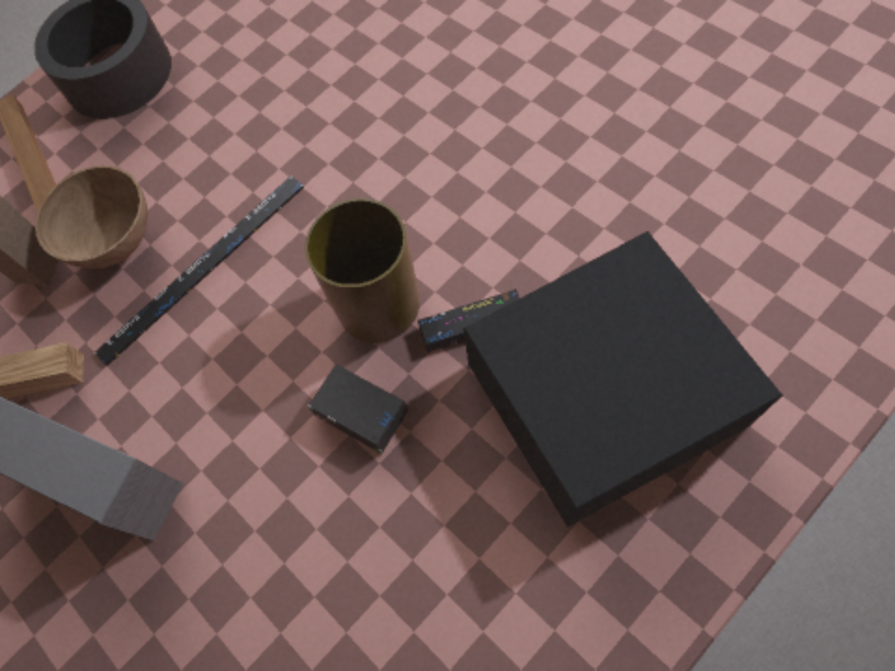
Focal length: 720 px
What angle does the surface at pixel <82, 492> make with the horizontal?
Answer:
0 degrees
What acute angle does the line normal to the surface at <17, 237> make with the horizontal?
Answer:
0 degrees
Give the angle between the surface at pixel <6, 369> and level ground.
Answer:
0 degrees
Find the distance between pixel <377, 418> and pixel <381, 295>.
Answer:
8 cm
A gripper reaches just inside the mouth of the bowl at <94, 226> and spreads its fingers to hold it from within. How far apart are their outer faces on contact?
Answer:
8 cm
